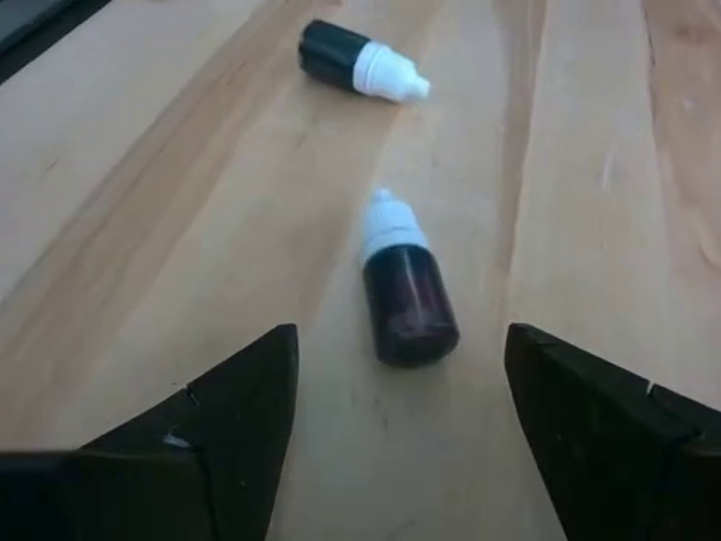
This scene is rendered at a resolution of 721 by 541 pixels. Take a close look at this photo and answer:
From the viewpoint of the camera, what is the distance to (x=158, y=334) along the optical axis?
0.118m

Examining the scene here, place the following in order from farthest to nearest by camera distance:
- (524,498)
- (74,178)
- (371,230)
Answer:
(74,178)
(371,230)
(524,498)

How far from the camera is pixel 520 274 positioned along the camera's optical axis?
13.2cm

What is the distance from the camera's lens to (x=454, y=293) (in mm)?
128

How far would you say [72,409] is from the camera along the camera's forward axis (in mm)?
106

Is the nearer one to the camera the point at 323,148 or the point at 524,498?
the point at 524,498

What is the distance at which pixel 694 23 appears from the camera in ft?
0.732

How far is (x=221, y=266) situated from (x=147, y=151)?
0.183 feet

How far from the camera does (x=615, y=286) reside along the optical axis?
0.428 feet

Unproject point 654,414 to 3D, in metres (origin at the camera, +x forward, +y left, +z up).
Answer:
(0.068, -0.041, -0.020)

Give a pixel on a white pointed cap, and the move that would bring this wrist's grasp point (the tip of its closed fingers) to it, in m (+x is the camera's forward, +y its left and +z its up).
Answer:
(392,227), offset (0.010, 0.004, 0.028)

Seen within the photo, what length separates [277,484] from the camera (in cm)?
9.5

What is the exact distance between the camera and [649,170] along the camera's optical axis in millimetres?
159

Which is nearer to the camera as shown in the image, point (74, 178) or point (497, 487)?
point (497, 487)

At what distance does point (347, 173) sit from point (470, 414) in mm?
82

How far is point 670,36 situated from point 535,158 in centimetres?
11.9

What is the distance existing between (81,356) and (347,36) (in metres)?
0.131

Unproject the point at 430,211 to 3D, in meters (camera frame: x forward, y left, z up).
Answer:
(0.145, -0.021, 0.018)
